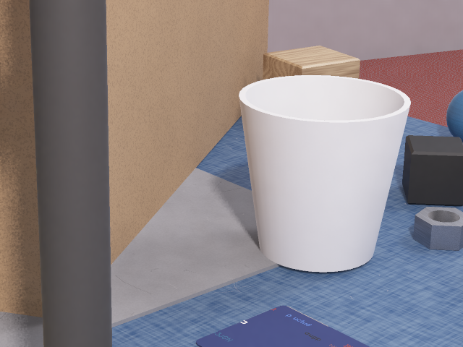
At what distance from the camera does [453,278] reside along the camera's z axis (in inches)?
20.67

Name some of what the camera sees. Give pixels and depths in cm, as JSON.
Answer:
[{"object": "block", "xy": [433, 170], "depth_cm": 60.7}]

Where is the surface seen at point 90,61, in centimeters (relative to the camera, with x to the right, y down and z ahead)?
(-4.0, -3.2, 30.9)

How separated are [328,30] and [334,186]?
393.9 cm

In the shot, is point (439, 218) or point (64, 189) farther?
point (439, 218)

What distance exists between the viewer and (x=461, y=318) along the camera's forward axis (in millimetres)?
486

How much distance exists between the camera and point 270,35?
14.002ft

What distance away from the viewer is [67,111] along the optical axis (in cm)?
31.1

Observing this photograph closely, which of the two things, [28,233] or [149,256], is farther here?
[149,256]

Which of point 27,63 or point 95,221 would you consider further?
point 27,63

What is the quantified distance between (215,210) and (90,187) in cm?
27.7

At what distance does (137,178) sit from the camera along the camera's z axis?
1.816 feet

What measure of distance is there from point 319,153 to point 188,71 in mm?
153

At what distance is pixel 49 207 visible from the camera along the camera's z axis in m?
0.323

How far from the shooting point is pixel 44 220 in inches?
12.85

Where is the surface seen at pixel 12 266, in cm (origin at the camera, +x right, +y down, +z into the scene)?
(-9.4, 4.0, 47.0)

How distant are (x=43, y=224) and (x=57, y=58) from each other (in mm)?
53

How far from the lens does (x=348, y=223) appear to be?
0.514m
